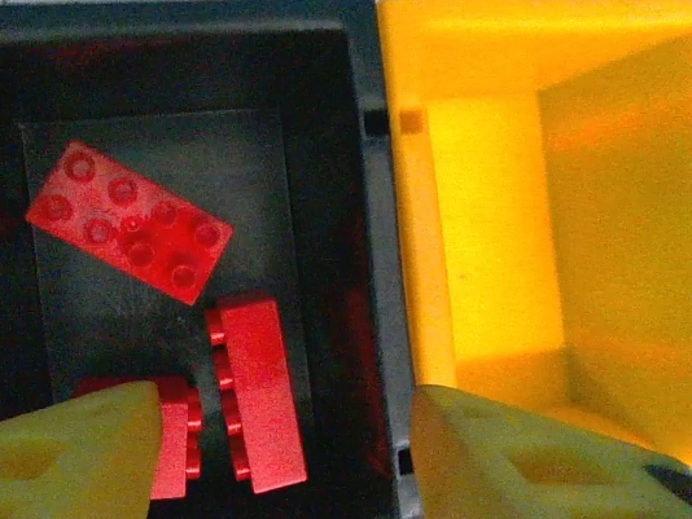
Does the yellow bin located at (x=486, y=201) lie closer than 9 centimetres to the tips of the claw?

no

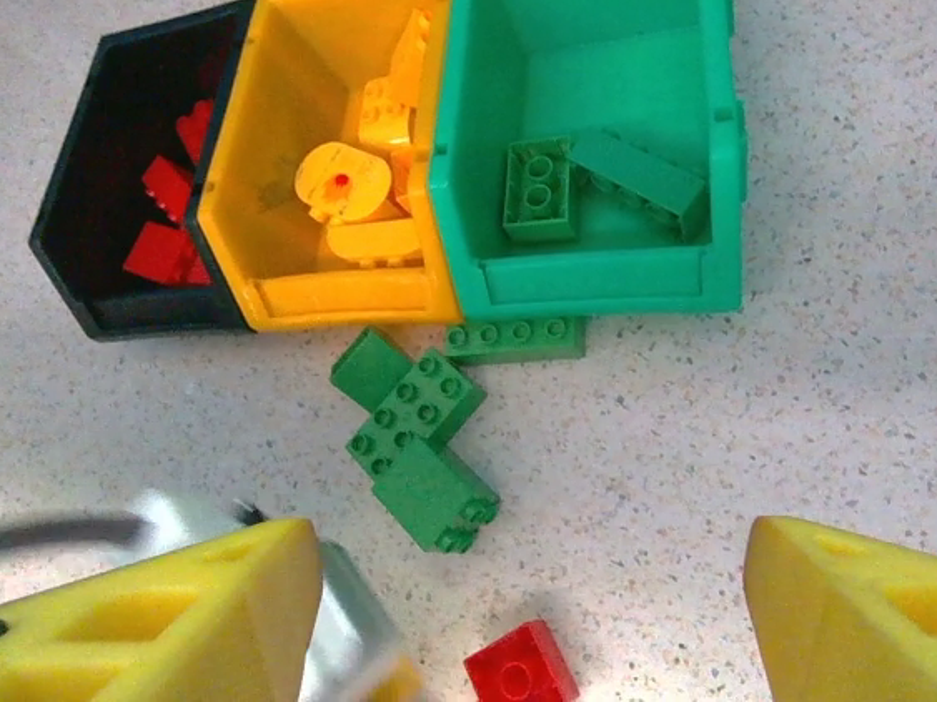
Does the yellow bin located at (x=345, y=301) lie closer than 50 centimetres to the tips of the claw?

yes

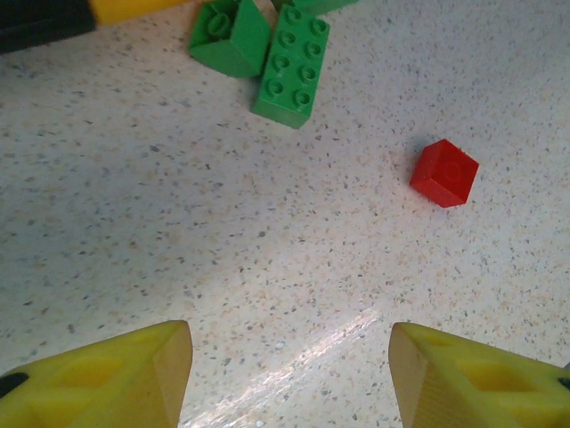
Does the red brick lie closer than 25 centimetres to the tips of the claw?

yes

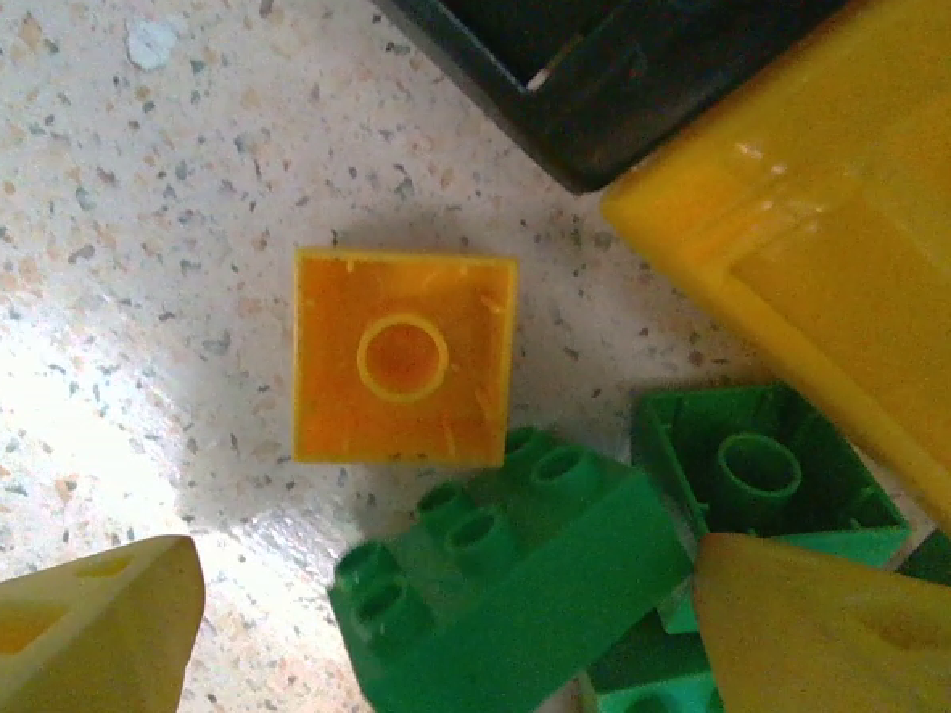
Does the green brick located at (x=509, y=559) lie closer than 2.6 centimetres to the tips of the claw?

yes

